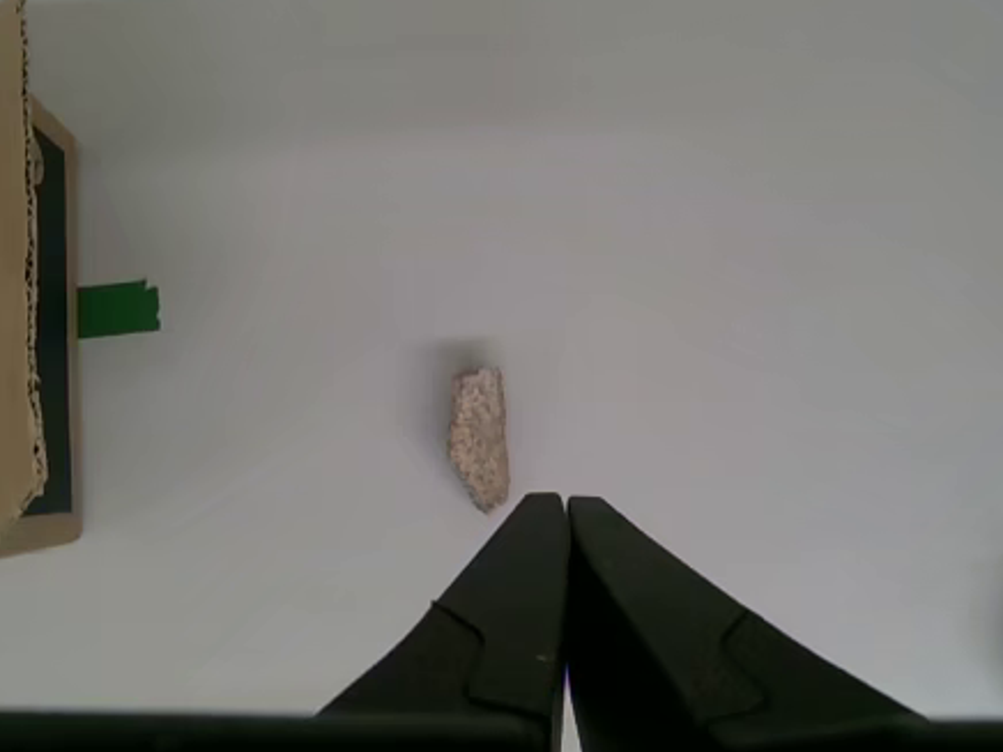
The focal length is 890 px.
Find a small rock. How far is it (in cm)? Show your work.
Pixel: (477, 428)
Opposite edges: (473, 371), (482, 509)
Apparent size = √((482 − 473)² + (509 − 371)²) = 138 px
True size ≈ 6.6 cm
Depth = focal length × true size ÷ apparent size = 890 × 6.6 ÷ 138 = 42.6 cm
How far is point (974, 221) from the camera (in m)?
0.476
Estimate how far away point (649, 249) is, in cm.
46.0
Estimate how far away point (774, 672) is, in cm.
6.4
